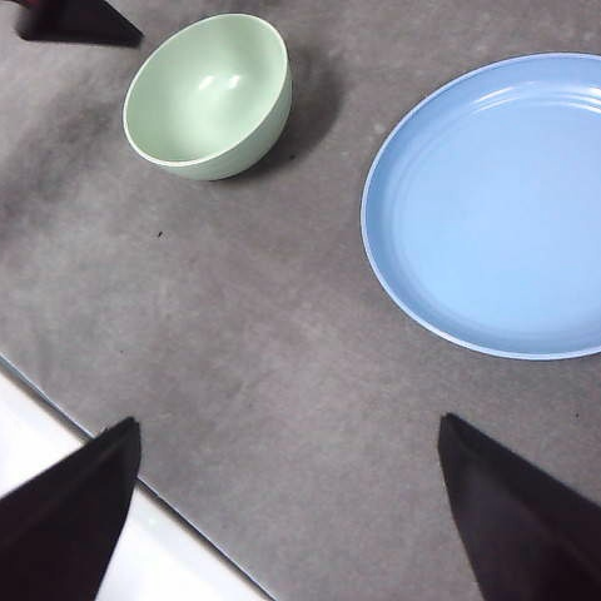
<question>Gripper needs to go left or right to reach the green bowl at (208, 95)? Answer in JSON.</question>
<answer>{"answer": "left"}</answer>
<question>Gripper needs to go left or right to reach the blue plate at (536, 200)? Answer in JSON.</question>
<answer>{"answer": "right"}</answer>
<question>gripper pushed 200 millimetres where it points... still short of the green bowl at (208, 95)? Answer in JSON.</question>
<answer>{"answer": true}</answer>
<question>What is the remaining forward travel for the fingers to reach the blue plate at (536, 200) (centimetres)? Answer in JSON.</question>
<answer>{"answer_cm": 24.5}</answer>
